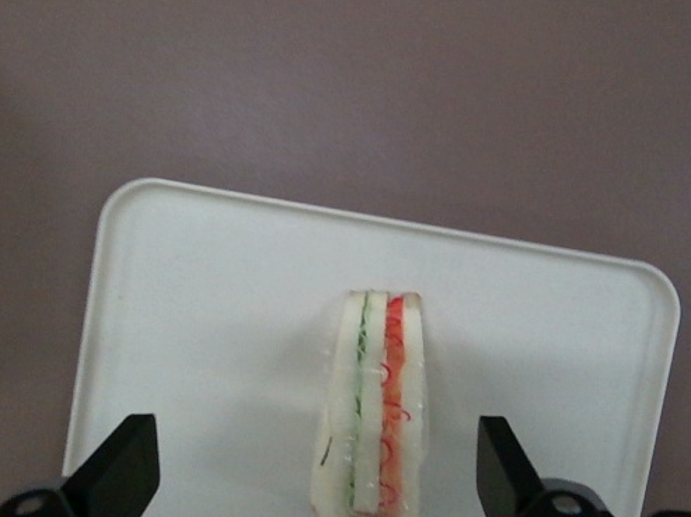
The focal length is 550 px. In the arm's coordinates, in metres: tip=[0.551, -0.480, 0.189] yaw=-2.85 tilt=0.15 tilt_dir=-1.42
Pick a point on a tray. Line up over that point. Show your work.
Tray: at (191, 314)
Where the gripper would land: (335, 335)
Offset right in the image ≈ -0.095 m
Offset up in the image ≈ 0.008 m
Image right, in the arm's axes = (cos(yaw), sin(yaw)) = (cos(-2.85), sin(-2.85)) = (-0.958, -0.287)
Image up, in the arm's axes = (-sin(yaw), cos(yaw)) = (0.287, -0.958)
Move = offset right · image right + offset up · image up = -0.095 · (-0.958, -0.287) + 0.008 · (0.287, -0.958) = (0.093, 0.020) m
New position = tip + move = (0.551, -0.480) + (0.093, 0.020) = (0.644, -0.460) m
Distance to move = √(0.093² + 0.020²) = 0.095 m
Lined up already (within 0.02 m)? 0.095 ≥ 0.02, so no
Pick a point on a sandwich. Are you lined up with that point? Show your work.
Sandwich: at (373, 418)
Where the gripper would land: (335, 335)
Offset right in the image ≈ 0.020 m
Offset up in the image ≈ -0.037 m
Image right, in the arm's axes = (cos(yaw), sin(yaw)) = (cos(-2.85), sin(-2.85)) = (-0.958, -0.287)
Image up, in the arm's axes = (-sin(yaw), cos(yaw)) = (0.287, -0.958)
Move = offset right · image right + offset up · image up = 0.020 · (-0.958, -0.287) + (-0.037) · (0.287, -0.958) = (-0.030, 0.030) m
New position = tip + move = (0.551, -0.480) + (-0.030, 0.030) = (0.521, -0.450) m
Distance to move = √((-0.030)² + 0.030²) = 0.042 m
Lined up (within 0.02 m)? 0.042 ≥ 0.02, so no
